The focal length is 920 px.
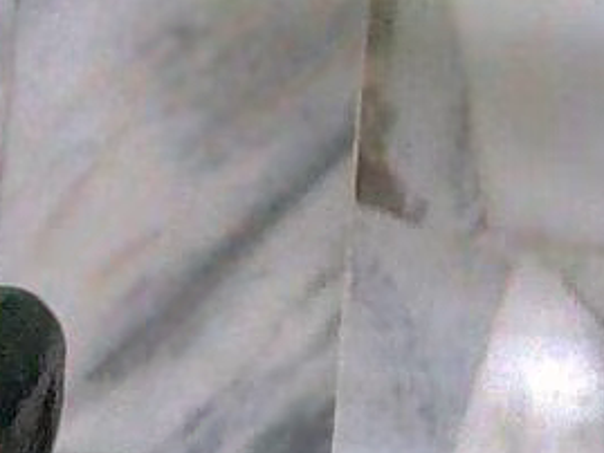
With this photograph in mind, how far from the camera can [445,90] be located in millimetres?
676

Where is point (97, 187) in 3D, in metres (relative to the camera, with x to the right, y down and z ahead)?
(-0.167, -0.031, 0.756)

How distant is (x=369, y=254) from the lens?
2.280 feet

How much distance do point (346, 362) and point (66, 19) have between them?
1.170 feet

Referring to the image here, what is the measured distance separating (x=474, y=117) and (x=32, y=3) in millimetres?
371

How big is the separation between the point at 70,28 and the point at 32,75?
51 millimetres

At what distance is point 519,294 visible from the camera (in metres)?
0.670

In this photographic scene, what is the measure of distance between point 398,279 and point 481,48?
178mm

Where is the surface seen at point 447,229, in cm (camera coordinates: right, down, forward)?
(10.7, 0.3, 67.8)

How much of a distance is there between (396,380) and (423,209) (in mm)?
132

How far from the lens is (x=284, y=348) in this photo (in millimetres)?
719

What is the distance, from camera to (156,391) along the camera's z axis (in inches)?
29.67

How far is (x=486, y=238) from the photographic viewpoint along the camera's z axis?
0.671 metres

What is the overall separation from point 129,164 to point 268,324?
0.172m

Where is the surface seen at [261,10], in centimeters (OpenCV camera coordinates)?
(-3.0, -16.3, 71.0)

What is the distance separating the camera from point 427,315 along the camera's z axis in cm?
68.7

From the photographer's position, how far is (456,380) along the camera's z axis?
68.4 centimetres

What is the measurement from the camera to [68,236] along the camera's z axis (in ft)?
2.518
